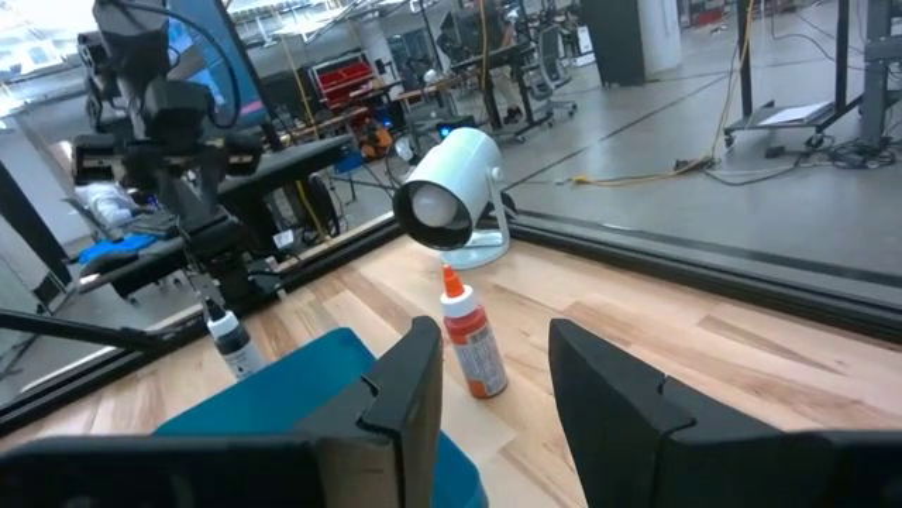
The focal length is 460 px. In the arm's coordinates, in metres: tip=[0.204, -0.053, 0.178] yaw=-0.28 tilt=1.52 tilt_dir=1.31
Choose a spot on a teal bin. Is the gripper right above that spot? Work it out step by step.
Teal bin: at (261, 407)
Spot straight below the gripper: below the picture
Offset right in the picture ~ -0.242 m
Offset up in the picture ~ 0.237 m
Picture right, in the arm's axes = (cos(yaw), sin(yaw)) = (cos(-0.28), sin(-0.28)) = (0.961, -0.276)
Picture up, in the arm's axes = (-sin(yaw), cos(yaw)) = (0.276, 0.961)
Move = offset right * picture right + offset up * picture up = -0.242 * (0.961, -0.276) + 0.237 * (0.276, 0.961) = (-0.167, 0.295) m
Goal = tip + move = (0.204, -0.053) + (-0.167, 0.295) = (0.037, 0.242) m
Length of the move = sqrt((-0.167)**2 + 0.295**2) = 0.339 m
Lined up (within 0.02 m)? 0.339 >= 0.02, so no
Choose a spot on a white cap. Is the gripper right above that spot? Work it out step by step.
White cap: at (458, 305)
Spot straight below the gripper: below the picture
Offset right in the picture ~ -0.036 m
Offset up in the picture ~ 0.221 m
Picture right, in the arm's axes = (cos(yaw), sin(yaw)) = (cos(-0.28), sin(-0.28)) = (0.961, -0.276)
Picture up, in the arm's axes = (-sin(yaw), cos(yaw)) = (0.276, 0.961)
Move = offset right * picture right + offset up * picture up = -0.036 * (0.961, -0.276) + 0.221 * (0.276, 0.961) = (0.026, 0.222) m
Goal = tip + move = (0.204, -0.053) + (0.026, 0.222) = (0.230, 0.169) m
Length of the move = sqrt(0.026**2 + 0.222**2) = 0.224 m
Lined up (within 0.02 m)? 0.224 >= 0.02, so no
